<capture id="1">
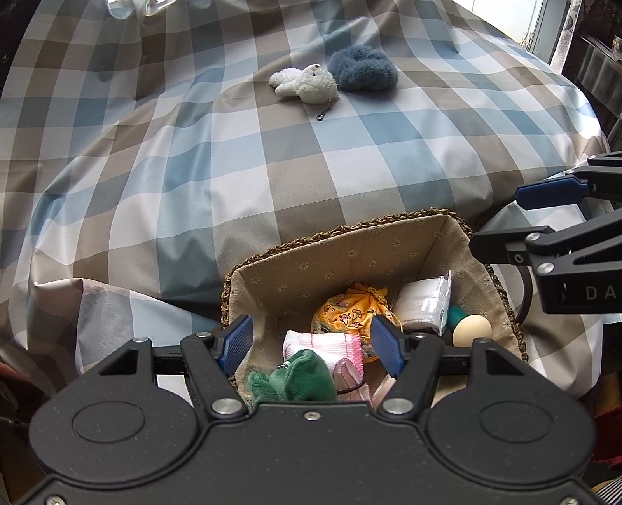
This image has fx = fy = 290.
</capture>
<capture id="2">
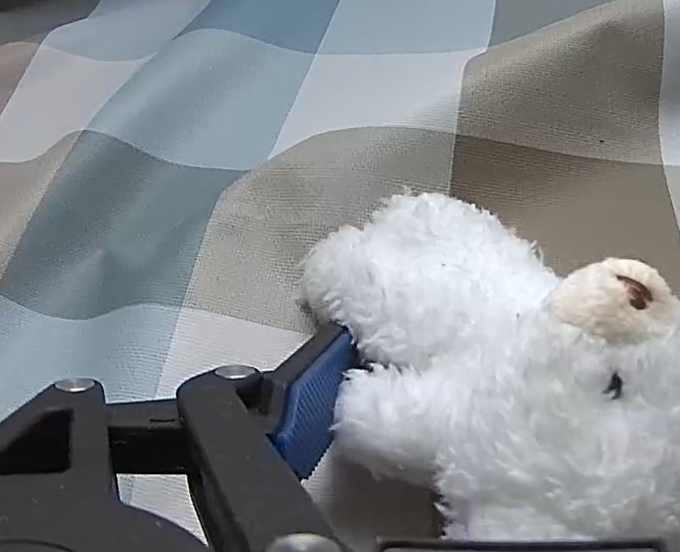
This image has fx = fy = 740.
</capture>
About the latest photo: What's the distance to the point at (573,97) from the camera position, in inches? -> 7.7 in
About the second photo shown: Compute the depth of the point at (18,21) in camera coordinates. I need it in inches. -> 12.3 in
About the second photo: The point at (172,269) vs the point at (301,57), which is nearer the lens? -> the point at (172,269)
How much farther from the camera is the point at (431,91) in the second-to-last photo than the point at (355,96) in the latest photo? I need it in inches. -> 5.3 in
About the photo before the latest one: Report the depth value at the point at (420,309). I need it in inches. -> 10.0 in
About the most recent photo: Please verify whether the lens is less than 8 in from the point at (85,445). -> yes
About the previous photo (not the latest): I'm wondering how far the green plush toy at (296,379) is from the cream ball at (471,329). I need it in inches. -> 6.2 in
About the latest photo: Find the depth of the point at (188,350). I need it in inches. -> 6.6 in
